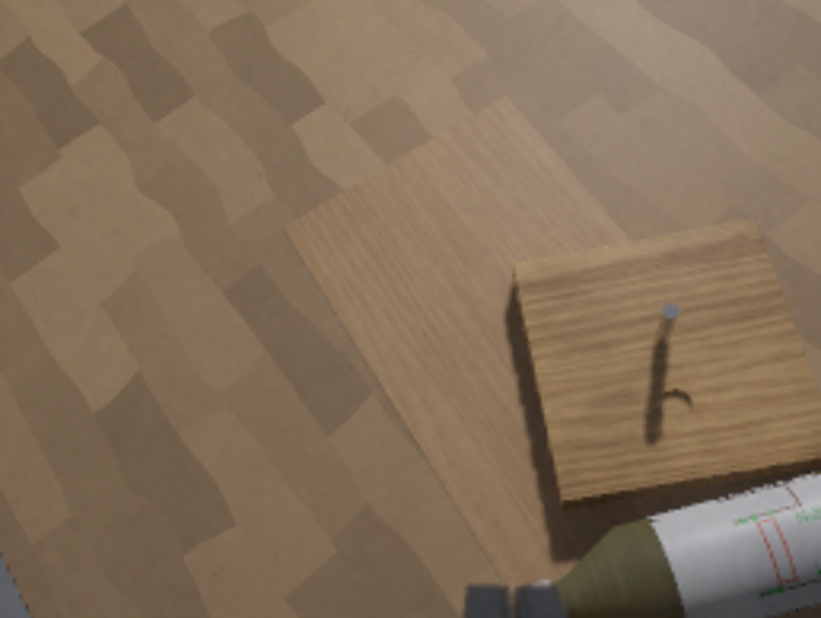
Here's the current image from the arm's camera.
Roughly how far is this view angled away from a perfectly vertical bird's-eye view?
25 deg.
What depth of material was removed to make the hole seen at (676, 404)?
0.4 centimetres.
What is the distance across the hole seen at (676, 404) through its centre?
2.0 centimetres.
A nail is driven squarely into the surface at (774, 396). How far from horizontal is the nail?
90 deg.
